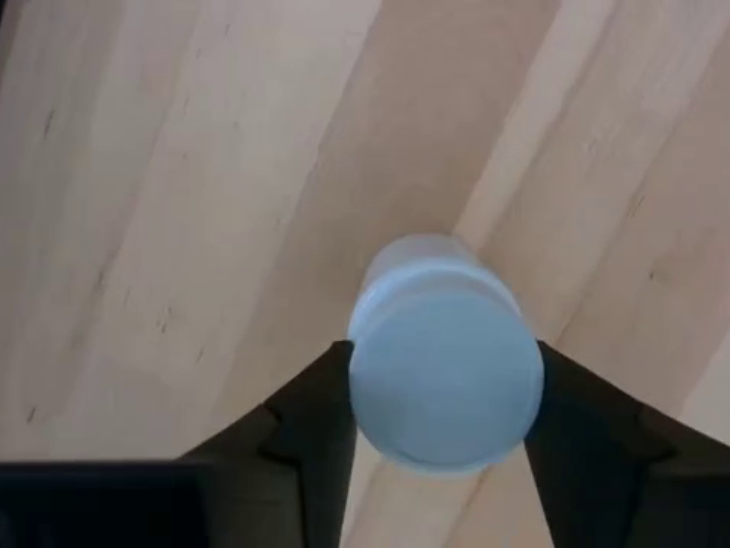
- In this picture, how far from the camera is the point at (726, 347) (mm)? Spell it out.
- One hundred fifty millimetres
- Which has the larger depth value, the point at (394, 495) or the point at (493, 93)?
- The point at (394, 495)
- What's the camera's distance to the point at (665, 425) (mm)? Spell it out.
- Sixty-four millimetres
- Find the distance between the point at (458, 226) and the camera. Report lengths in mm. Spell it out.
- One hundred fifty-two millimetres
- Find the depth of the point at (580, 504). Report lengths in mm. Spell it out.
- Seventy-one millimetres
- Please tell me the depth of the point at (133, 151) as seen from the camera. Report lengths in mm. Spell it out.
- One hundred fifty-eight millimetres
